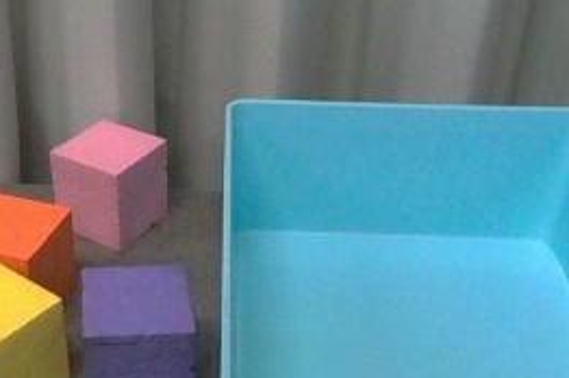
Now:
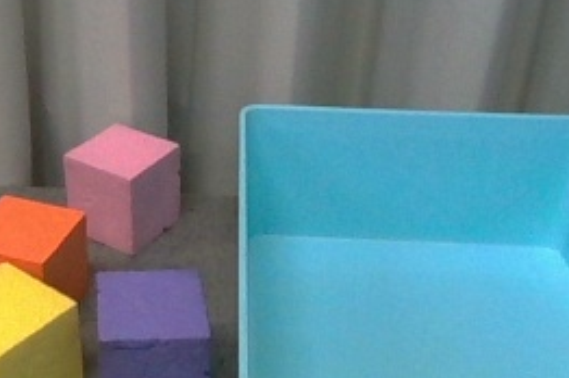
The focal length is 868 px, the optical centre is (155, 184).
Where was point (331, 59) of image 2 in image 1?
[318, 53]
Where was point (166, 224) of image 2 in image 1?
[154, 220]
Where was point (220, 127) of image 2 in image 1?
[207, 122]
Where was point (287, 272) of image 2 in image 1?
[275, 267]
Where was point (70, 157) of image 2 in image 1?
[57, 153]
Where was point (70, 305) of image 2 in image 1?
[55, 301]
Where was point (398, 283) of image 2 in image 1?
[386, 277]
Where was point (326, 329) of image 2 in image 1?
[314, 323]
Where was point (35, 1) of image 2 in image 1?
out of view
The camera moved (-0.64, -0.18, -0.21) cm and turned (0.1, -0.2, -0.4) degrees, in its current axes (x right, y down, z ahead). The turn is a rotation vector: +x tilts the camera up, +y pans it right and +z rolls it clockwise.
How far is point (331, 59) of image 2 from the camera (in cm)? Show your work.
Match in image 1: (318, 53)
Lens distortion: small
Without the rotation = (318, 53) rotated by (-0.1, 0.2, 0.4) degrees = (322, 56)
Parallax in x = 322 − 331 = -9 px, too small to triangulate
Estimated depth ≈ 67.0 cm
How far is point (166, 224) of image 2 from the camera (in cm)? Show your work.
Match in image 1: (154, 220)
Lens distortion: small
Without the rotation = (154, 220) rotated by (-0.1, 0.2, 0.4) degrees = (157, 222)
Parallax in x = 157 − 166 = -9 px, too small to triangulate
Estimated depth ≈ 63.8 cm
